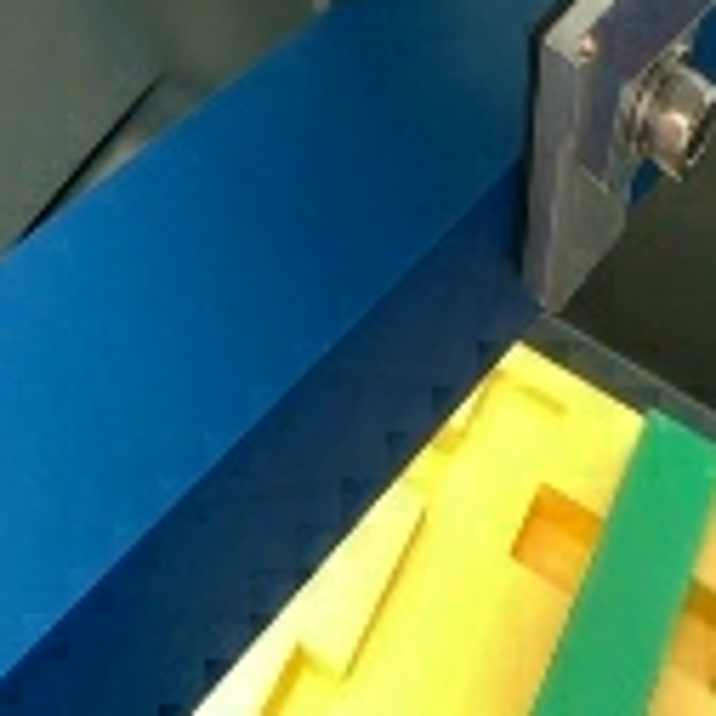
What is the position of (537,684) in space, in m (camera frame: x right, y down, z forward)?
(0.073, 0.100, 0.358)

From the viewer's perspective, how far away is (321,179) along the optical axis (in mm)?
135

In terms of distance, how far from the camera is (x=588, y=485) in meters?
0.40

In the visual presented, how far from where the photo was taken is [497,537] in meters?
0.40

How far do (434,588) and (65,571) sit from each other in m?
0.30

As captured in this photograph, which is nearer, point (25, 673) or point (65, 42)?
point (25, 673)

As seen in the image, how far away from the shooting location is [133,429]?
0.372ft

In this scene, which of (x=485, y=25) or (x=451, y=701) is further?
(x=451, y=701)

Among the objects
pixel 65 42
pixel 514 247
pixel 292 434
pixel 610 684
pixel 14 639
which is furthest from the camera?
pixel 65 42

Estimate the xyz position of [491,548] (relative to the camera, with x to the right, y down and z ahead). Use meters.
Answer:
(0.060, 0.064, 0.393)

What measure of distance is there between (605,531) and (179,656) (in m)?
0.27

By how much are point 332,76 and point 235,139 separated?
0.73 inches

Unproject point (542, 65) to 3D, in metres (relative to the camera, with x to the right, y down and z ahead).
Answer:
(0.026, -0.031, 0.121)

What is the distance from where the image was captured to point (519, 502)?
404 millimetres

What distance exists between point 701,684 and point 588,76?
0.32 metres

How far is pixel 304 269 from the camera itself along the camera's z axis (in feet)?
0.41

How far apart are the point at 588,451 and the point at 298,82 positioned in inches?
11.52

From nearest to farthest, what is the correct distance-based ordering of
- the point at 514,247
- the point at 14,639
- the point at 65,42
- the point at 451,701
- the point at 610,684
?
the point at 14,639 < the point at 514,247 < the point at 610,684 < the point at 451,701 < the point at 65,42

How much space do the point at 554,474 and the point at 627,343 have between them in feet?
0.37

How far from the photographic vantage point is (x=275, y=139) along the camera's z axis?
0.14 meters

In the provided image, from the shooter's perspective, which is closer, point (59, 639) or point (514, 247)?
point (59, 639)

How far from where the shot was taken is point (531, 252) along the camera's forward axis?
0.472 ft

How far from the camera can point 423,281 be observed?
0.424ft
